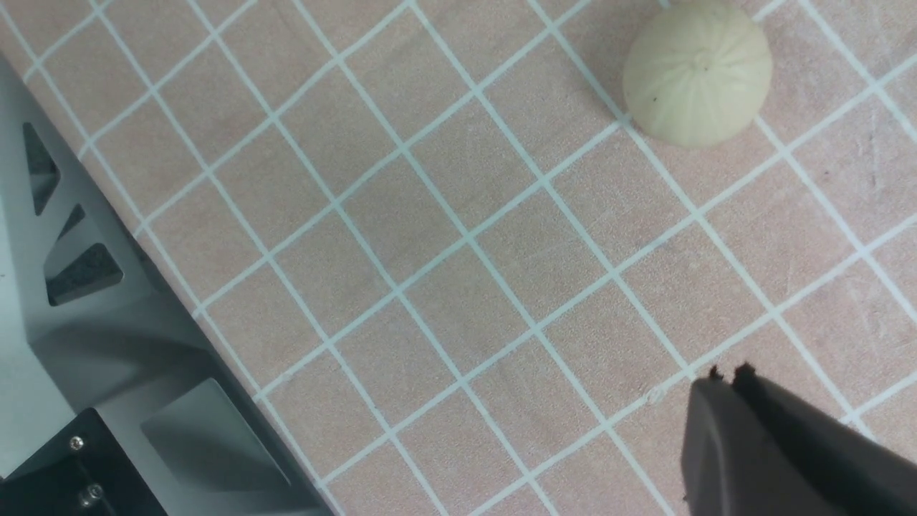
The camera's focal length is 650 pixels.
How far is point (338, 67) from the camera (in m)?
0.29
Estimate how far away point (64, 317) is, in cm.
44.4
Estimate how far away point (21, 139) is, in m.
0.38
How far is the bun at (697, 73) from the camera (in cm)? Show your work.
Actual size ≈ 5.2 cm
Endpoints: (622, 73), (772, 73)
Size in the image = 772 − 622 = 150 px
Distance = focal length × actual size / size in the image = 650 × 5.2 / 150 = 22.5 cm
